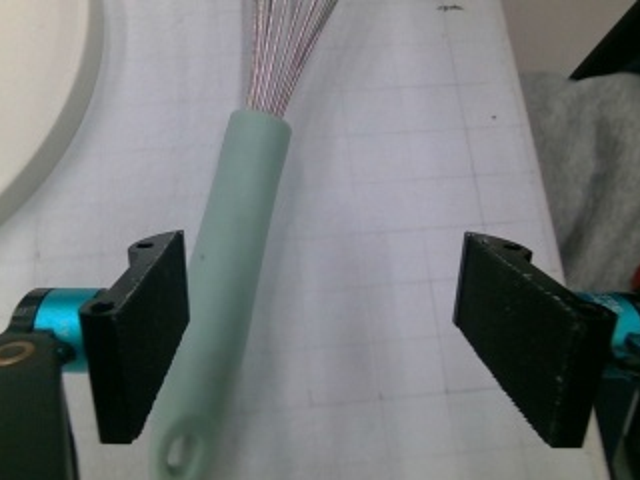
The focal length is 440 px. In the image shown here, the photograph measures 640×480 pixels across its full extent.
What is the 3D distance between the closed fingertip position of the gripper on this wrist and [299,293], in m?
0.045

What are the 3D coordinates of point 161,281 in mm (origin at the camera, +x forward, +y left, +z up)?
(80, 30, -8)

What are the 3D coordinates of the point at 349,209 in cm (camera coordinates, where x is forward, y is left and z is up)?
(16.6, -1.0, 1.2)

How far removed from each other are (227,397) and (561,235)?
238 millimetres

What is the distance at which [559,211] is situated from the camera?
0.284 m

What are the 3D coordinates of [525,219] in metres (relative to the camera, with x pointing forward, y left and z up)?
(0.174, -0.078, 0.008)

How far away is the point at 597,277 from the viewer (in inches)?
10.70

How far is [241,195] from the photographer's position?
13.7 centimetres

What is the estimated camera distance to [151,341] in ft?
0.249

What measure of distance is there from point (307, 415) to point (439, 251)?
76 millimetres

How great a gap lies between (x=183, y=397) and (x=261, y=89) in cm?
11.7

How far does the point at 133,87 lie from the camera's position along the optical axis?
0.165 metres

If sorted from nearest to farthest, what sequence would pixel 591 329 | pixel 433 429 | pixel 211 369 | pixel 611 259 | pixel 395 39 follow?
1. pixel 591 329
2. pixel 211 369
3. pixel 433 429
4. pixel 395 39
5. pixel 611 259

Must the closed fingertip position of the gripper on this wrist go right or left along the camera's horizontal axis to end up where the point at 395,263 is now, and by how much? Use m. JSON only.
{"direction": "right", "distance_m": 0.028}

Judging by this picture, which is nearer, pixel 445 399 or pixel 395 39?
pixel 445 399

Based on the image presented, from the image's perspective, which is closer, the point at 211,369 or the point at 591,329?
the point at 591,329

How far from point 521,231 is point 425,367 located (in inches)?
2.52

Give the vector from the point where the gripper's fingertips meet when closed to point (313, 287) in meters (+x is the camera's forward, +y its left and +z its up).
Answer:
(0.044, 0.002, -0.010)

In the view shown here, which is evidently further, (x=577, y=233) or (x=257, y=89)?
(x=577, y=233)

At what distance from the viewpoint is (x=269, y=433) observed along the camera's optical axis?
0.146 m

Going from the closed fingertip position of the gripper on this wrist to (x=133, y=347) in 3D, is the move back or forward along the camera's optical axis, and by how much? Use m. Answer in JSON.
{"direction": "back", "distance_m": 0.044}

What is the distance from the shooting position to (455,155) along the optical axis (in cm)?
17.6

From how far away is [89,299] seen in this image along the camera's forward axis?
7.4cm

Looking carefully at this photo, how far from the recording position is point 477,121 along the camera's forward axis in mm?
180

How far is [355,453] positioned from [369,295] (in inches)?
2.12

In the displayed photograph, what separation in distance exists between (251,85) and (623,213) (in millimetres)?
233

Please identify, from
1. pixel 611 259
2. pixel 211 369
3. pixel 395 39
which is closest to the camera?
pixel 211 369
